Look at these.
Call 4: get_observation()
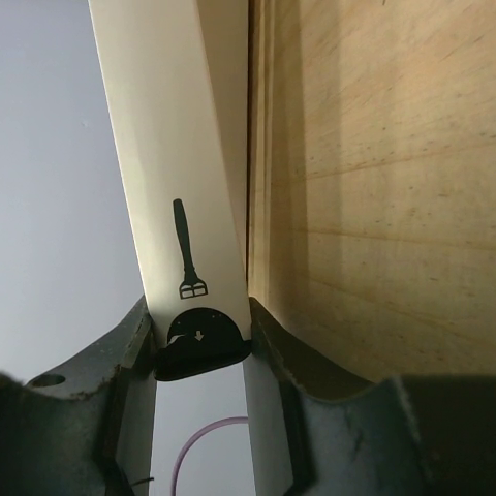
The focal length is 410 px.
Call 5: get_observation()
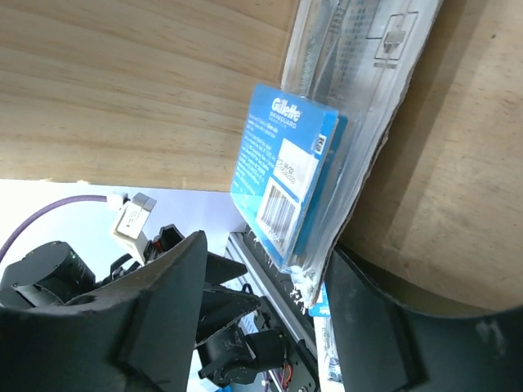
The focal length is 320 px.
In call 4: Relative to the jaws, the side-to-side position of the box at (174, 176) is 0.3 inches to the left.
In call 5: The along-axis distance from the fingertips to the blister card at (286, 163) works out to 0.9 inches.
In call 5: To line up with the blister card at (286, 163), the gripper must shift right.
